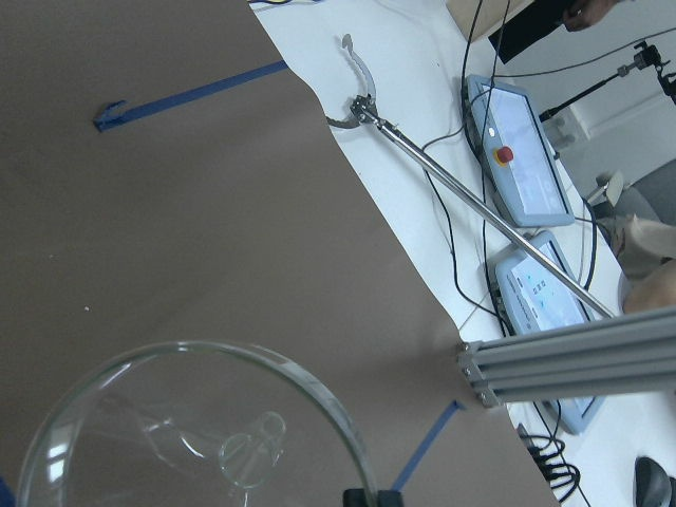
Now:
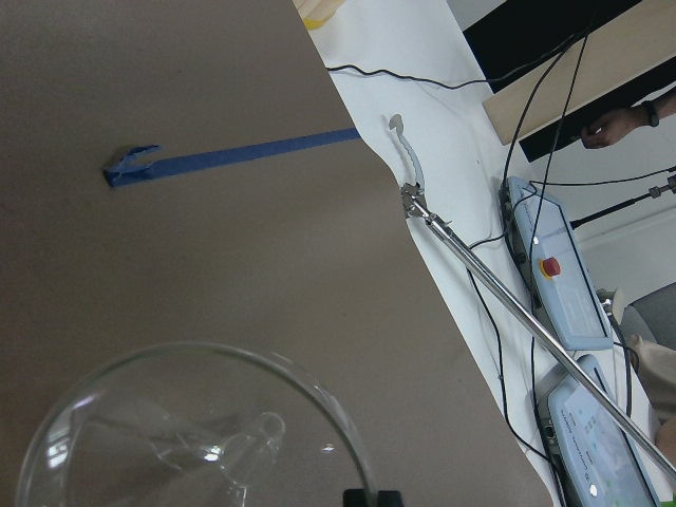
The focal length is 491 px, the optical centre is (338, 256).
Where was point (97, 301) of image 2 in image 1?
[101, 203]
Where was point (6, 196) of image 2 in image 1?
[36, 145]
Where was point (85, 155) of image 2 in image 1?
[78, 113]
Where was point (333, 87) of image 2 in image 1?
[260, 28]
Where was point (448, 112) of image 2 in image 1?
[406, 21]
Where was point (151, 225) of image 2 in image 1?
[128, 154]
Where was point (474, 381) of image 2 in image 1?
[394, 246]
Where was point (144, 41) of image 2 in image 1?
[106, 23]
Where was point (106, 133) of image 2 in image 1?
[89, 96]
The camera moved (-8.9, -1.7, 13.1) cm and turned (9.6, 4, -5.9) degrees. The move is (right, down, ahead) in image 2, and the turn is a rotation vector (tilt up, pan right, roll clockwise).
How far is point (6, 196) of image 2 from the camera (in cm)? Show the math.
In image 1: (36, 145)
Lens distortion: small
With the camera's turn undone = (36, 145) rotated by (-9.6, -4, 5.9) degrees = (6, 193)
Disparity in y = 193 - 196 = -3 px, too small to triangulate
Estimated depth ≈ 20.3 cm
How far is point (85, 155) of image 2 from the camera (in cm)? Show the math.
In image 1: (78, 113)
Lens distortion: small
With the camera's turn undone = (78, 113) rotated by (-9.6, -4, 5.9) degrees = (56, 168)
Disparity in x = 56 - 85 = -29 px
Pixels from centre = 56 - 338 = -282 px
Depth = (focal length · move right - pixels from centre · move ahead) / disparity = (491 · (-8.9) - (-282) · 13.1) / (-29) = (-4369.9 - (-3694.2)) / (-29) = -675.7 / (-29) = 23.3 cm
